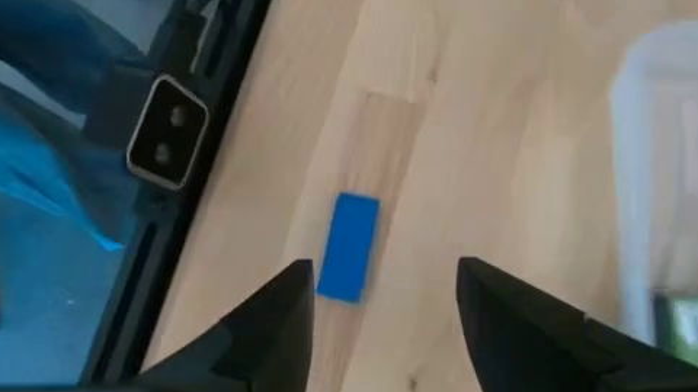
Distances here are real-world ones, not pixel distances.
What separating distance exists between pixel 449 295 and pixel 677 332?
8.4cm

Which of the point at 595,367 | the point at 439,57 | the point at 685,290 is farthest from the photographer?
the point at 439,57

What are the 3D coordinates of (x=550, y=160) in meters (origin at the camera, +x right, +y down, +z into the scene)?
(0.092, -0.016, 0.213)

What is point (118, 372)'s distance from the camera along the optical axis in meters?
0.220

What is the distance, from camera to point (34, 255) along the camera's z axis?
0.816 m

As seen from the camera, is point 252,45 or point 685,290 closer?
point 685,290

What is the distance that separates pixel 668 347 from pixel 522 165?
0.092m

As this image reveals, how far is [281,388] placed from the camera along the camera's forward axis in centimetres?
7.2

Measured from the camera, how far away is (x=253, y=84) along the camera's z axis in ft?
0.805

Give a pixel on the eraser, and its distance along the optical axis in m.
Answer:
[347, 244], 0.216 m

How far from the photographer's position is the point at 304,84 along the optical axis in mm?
241

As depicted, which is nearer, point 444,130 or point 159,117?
point 159,117

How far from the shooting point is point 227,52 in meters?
0.247

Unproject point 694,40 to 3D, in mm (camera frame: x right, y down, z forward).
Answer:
(158, -71, 214)

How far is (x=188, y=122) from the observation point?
0.216m

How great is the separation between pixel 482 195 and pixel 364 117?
0.068m

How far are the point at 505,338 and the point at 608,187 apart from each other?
6.08 inches

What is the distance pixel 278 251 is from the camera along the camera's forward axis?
0.225 meters
